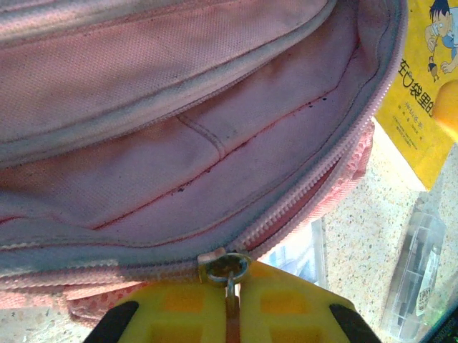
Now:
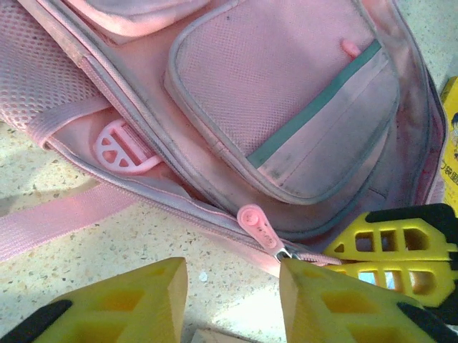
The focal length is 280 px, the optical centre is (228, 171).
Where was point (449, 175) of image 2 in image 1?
[417, 97]
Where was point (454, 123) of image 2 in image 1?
[434, 13]
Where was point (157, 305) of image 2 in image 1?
on the gripper
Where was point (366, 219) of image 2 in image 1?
moved
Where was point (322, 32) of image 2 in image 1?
out of view
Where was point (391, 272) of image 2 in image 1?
out of view
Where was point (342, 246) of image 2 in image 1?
moved
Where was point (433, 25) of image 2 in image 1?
out of view
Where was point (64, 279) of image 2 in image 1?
out of view
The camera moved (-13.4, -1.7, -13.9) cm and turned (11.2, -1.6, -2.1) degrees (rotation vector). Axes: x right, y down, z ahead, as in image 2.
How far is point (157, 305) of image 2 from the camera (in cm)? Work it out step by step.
In image 1: it moves with the camera, so can't triangulate
Estimated depth ≈ 6.2 cm
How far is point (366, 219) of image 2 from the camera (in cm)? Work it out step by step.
In image 1: it moved, so can't triangulate
Estimated depth ≈ 15.1 cm
